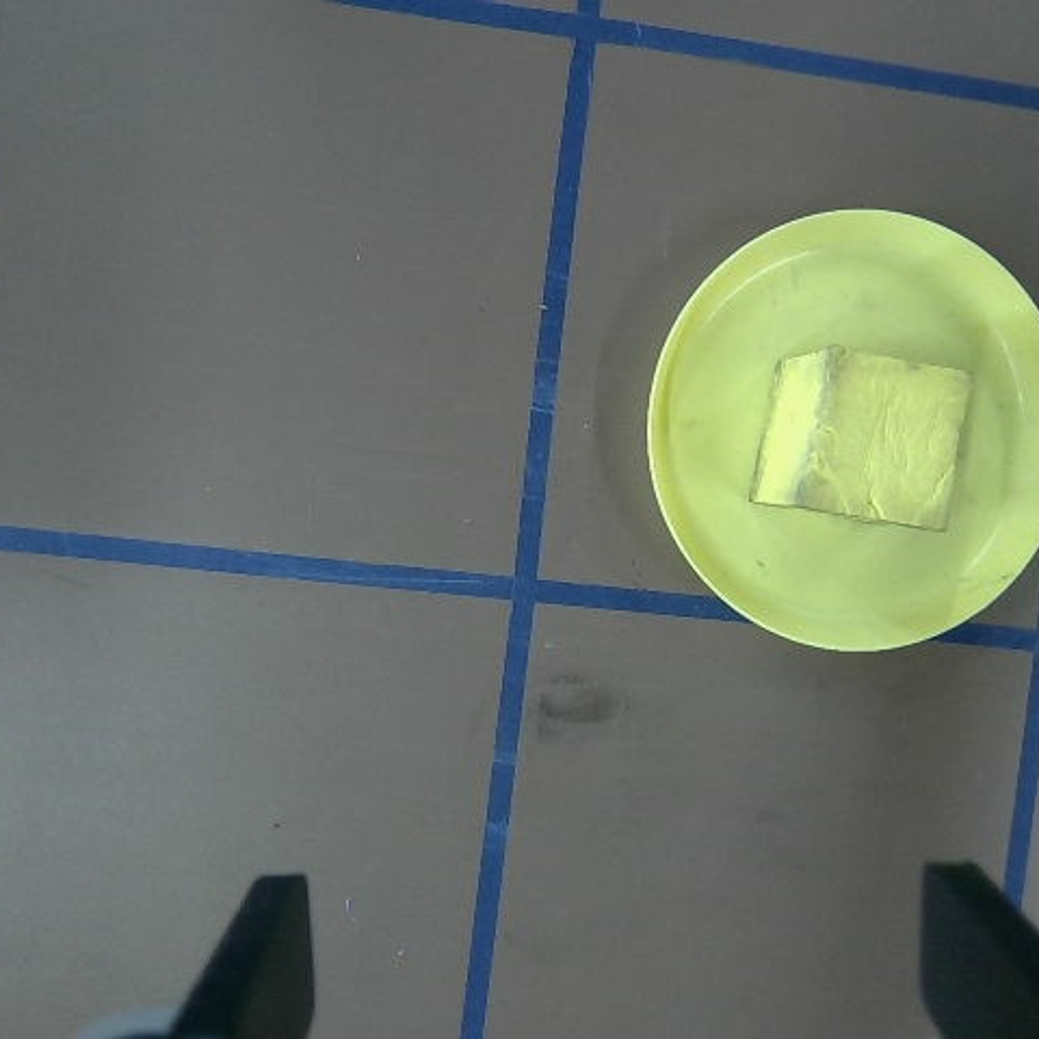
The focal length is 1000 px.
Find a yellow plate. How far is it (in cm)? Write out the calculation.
Pixel: (866, 280)
Opposite edges: (858, 211), (858, 648)
Span in pixels = 648 - 211 = 437 px
Physical span ≈ 18.4 cm
Distance from the camera = focal length · physical span / span in pixels = 1000 · 18.4 / 437 = 42.1 cm
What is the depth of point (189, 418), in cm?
41.0
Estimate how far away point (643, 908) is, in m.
0.44
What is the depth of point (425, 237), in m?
0.42
